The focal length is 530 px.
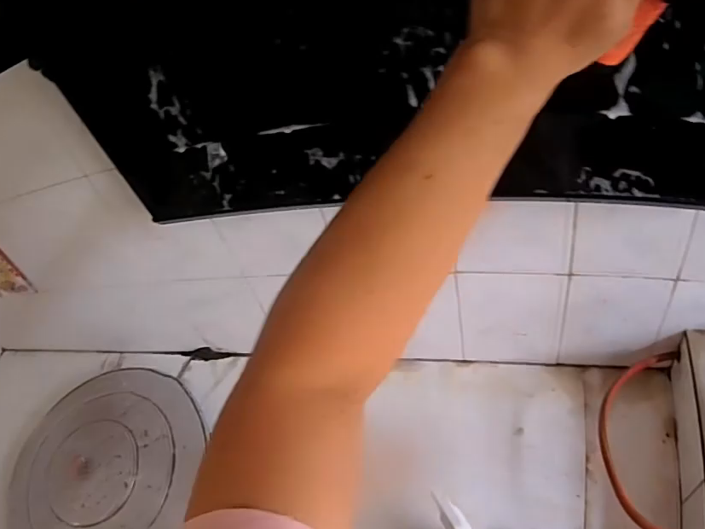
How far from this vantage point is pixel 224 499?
211mm

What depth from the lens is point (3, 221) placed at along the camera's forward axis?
3.263 ft

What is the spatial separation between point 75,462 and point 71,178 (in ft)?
1.899

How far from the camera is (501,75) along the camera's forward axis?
253 mm

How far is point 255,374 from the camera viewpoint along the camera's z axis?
0.244 meters

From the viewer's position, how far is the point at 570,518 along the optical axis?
79.9 cm

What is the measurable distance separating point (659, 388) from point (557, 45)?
91.3 centimetres

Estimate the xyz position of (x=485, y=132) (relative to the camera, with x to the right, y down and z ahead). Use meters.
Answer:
(0.068, -0.068, 0.257)

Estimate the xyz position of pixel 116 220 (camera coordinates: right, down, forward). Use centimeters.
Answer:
(-45.7, -10.0, 96.4)

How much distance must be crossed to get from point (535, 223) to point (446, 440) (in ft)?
1.446

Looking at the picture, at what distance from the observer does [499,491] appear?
0.864 meters

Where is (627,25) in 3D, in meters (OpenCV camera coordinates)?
(0.151, -0.137, 0.240)

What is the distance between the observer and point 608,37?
9.52 inches

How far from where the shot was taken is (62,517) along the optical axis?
0.875 meters

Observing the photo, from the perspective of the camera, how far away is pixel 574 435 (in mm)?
925
